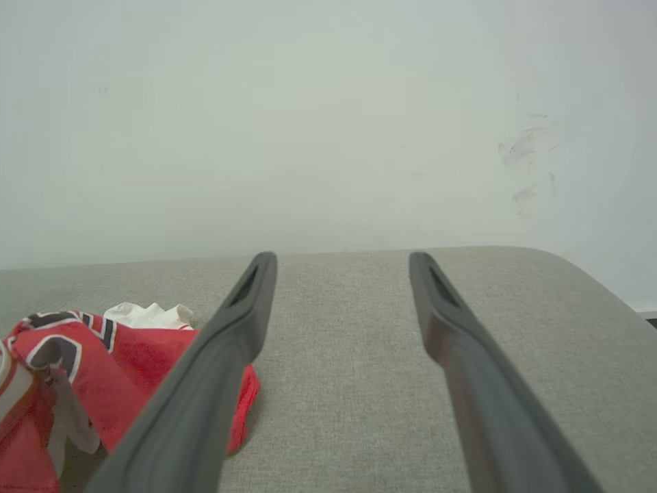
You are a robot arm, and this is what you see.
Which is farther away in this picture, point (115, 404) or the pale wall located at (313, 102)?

pale wall located at (313, 102)

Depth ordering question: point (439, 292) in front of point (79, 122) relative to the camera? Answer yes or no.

Yes.

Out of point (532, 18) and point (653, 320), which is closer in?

point (532, 18)

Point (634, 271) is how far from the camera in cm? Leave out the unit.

69.7

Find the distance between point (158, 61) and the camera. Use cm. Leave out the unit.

55.7

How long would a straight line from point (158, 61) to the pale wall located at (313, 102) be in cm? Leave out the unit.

26.8

